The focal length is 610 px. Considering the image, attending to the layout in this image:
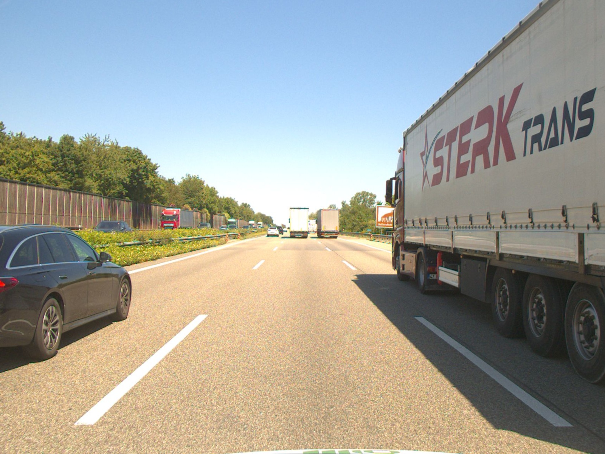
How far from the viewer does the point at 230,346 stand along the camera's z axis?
7892 mm

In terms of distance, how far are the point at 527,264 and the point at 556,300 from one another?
2.20ft

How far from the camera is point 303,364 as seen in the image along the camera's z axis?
6839 mm

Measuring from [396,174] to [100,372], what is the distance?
41.6ft

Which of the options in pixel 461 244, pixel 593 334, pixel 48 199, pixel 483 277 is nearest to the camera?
pixel 593 334

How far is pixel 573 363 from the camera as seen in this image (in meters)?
6.62

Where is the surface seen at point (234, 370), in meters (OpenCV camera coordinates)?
(-0.73, 1.46, 6.56)

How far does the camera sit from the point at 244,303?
12284 millimetres

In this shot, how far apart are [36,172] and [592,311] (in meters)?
72.4

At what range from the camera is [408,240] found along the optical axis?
1630 cm

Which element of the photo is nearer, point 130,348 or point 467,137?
point 130,348

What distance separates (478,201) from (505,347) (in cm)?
276

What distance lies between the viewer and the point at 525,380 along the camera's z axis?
6178 mm

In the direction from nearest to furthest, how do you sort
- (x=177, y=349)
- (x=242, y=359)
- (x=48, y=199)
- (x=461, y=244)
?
(x=242, y=359)
(x=177, y=349)
(x=461, y=244)
(x=48, y=199)

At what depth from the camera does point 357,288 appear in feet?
51.2

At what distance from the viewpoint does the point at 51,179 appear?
7144 cm

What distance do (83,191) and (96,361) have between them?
77.7 metres

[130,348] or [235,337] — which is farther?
[235,337]

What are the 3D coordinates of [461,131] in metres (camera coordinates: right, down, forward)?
(2.81, -1.61, 10.67)

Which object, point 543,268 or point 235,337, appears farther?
point 235,337

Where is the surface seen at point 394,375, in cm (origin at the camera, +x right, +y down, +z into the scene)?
(97, 148, 639)

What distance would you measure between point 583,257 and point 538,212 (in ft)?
3.84

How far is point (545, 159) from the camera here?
7.07 meters
